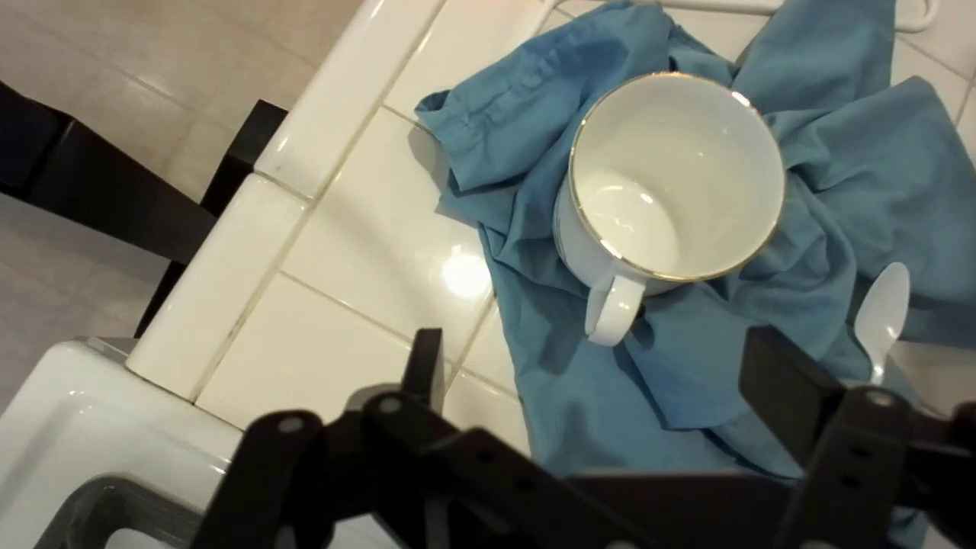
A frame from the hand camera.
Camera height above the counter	314 millimetres
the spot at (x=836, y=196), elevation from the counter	36 millimetres
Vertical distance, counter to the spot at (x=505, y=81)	34 millimetres
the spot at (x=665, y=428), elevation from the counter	18 millimetres
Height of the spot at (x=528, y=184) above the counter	26 millimetres
